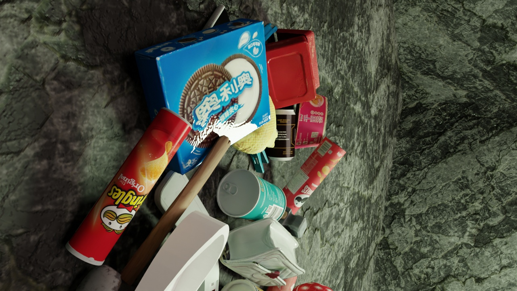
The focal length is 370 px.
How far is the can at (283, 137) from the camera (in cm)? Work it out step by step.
Opposite edges: (281, 108), (279, 160)
Real size ≈ 13.5 cm
Apparent size = √((281 − 279)² + (160 − 108)²) = 52 px
Distance from the camera = focal length × real size ÷ apparent size = 370 × 13.5 ÷ 52 = 96.1 cm
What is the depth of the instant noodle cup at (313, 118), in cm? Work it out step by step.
Opposite edges: (317, 94), (313, 146)
Real size ≈ 14.6 cm
Apparent size = √((317 − 313)² + (146 − 94)²) = 52 px
Distance from the camera = focal length × real size ÷ apparent size = 370 × 14.6 ÷ 52 = 103.9 cm
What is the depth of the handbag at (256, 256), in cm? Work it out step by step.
Opposite edges: (219, 259), (296, 259)
Real size ≈ 17.4 cm
Apparent size = 296 − 219 = 77 px
Distance from the camera = focal length × real size ÷ apparent size = 370 × 17.4 ÷ 77 = 83.6 cm
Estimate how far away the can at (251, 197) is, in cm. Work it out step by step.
Opposite edges: (216, 196), (285, 196)
Real size ≈ 15.1 cm
Apparent size = 285 − 216 = 69 px
Distance from the camera = focal length × real size ÷ apparent size = 370 × 15.1 ÷ 69 = 81.0 cm
